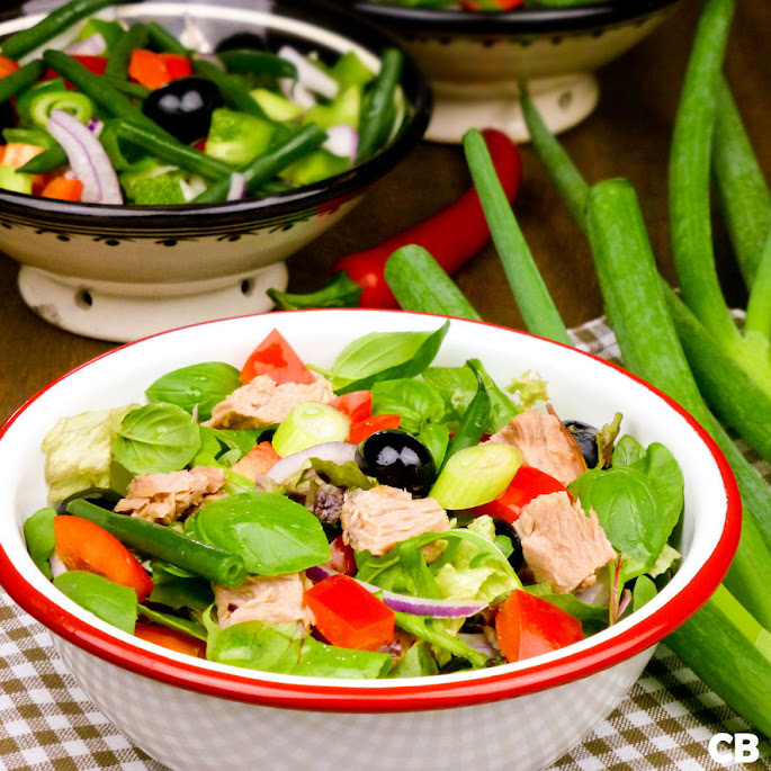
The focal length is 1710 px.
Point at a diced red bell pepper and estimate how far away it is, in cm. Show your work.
Position in the image: (99, 554)
Edge pixels: (54, 523), (152, 589)
Size in pixels = √((152 − 54)² + (589 − 523)²) = 118 px
Real size ≈ 3.0 cm
Distance = focal length × real size / size in pixels = 1710 × 3.0 / 118 = 43.5 cm
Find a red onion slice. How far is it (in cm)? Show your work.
Position in the image: (409, 601)
Edge pixels: (305, 572), (481, 610)
Size in pixels = √((481 − 305)² + (610 − 572)²) = 180 px
Real size ≈ 4.4 cm
Distance = focal length × real size / size in pixels = 1710 × 4.4 / 180 = 41.8 cm
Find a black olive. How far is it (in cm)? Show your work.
Position in the image: (399, 462)
Edge pixels: (364, 442), (433, 481)
Size in pixels = √((433 − 364)² + (481 − 442)²) = 79 px
Real size ≈ 2.1 cm
Distance = focal length × real size / size in pixels = 1710 × 2.1 / 79 = 45.5 cm
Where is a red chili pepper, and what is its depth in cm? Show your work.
Position in the image: (438, 230)
Edge pixels: (359, 299), (519, 162)
Size in pixels = √((519 − 359)² + (299 − 162)²) = 211 px
Real size ≈ 8.6 cm
Distance = focal length × real size / size in pixels = 1710 × 8.6 / 211 = 69.7 cm
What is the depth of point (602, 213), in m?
0.583
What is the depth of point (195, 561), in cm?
42.4
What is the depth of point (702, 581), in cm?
42.0
